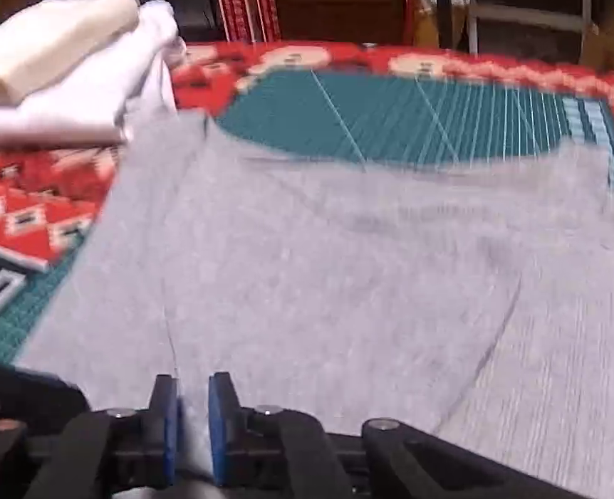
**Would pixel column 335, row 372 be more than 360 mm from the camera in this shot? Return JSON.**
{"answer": false}

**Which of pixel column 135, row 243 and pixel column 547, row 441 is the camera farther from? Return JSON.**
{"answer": "pixel column 135, row 243"}

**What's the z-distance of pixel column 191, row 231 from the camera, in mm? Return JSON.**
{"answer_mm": 238}

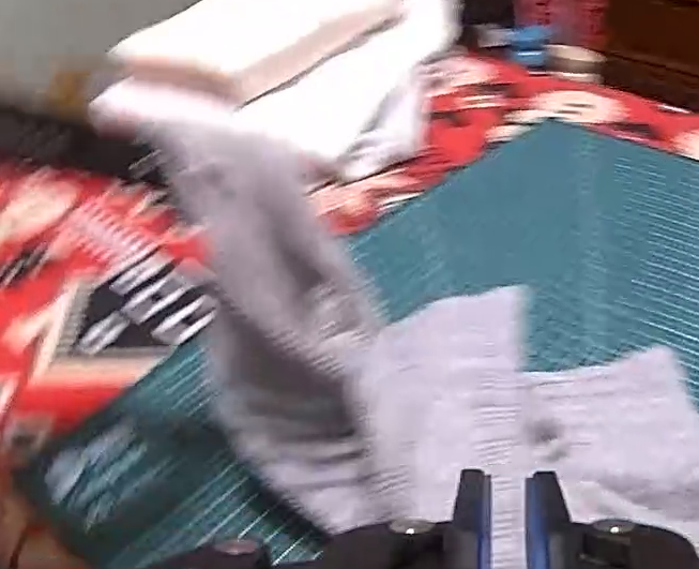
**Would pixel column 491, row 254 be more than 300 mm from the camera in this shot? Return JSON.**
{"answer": true}

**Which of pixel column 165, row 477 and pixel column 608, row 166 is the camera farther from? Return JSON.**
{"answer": "pixel column 608, row 166"}

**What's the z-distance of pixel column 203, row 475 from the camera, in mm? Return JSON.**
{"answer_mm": 330}

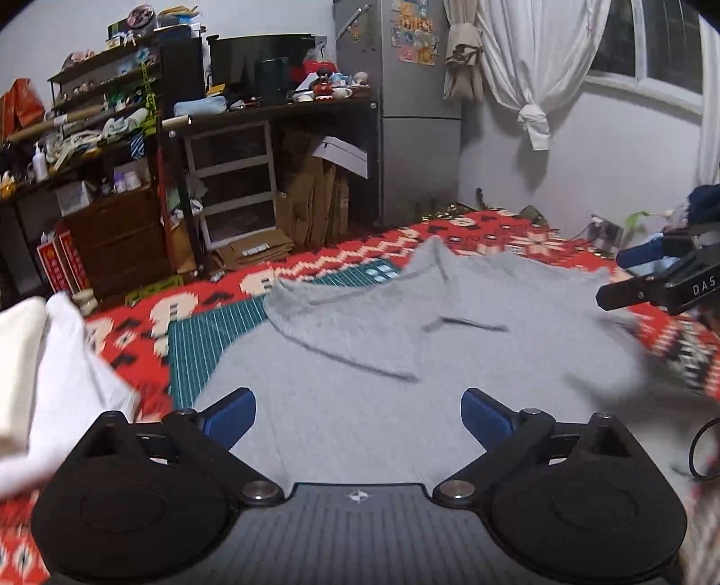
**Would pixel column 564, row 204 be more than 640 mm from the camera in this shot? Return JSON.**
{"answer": true}

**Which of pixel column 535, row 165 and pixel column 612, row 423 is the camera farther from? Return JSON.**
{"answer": "pixel column 535, row 165"}

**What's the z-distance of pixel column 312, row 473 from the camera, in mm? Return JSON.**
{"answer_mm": 208}

